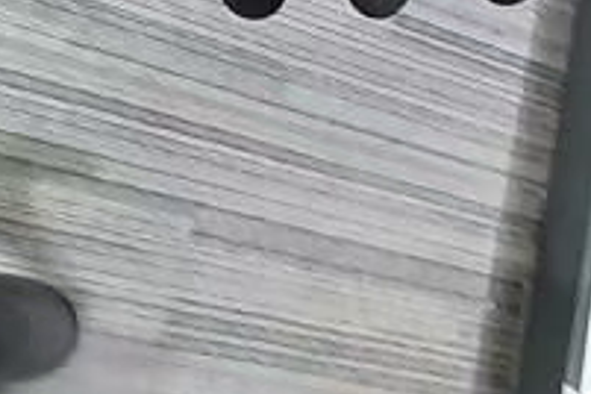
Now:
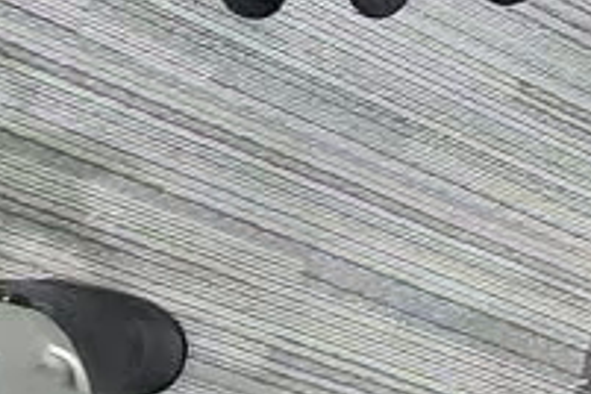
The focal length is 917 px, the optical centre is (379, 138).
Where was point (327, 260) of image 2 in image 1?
[220, 216]
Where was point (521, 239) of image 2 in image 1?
[413, 173]
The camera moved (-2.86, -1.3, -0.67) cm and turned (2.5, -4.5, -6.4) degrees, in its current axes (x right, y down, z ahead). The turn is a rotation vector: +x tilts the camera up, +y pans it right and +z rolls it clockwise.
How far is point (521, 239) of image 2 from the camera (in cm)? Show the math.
In image 1: (413, 173)
Lens distortion: small
Without the rotation = (413, 173) rotated by (-2.5, 4.5, 6.4) degrees = (479, 221)
Parallax in x = 479 − 521 = -42 px
Pixels from centre = 479 − 379 = 100 px
Depth = (focal length × move right − pixels from centre × move ahead) ÷ parallax = (917 × (-2.86) − 100 × (-0.67)) ÷ (-42) = (-2622.62 − (-67)) ÷ (-42) = -2555.62 ÷ (-42) = 60.8 cm
